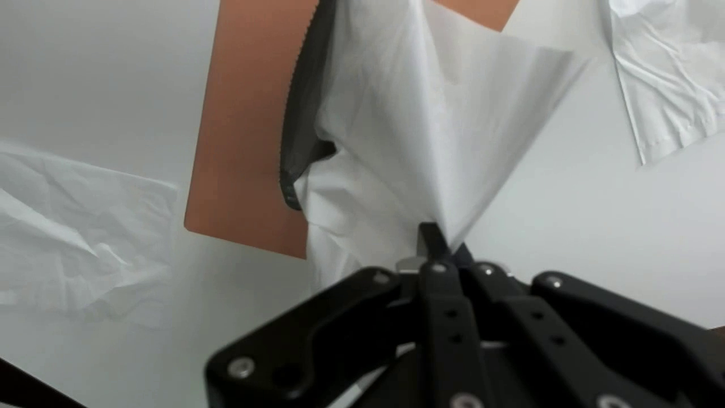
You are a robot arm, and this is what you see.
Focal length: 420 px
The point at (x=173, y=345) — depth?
52.9 centimeters
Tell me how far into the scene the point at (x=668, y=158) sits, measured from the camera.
37.0 centimeters
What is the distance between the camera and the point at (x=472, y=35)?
14.3 centimeters
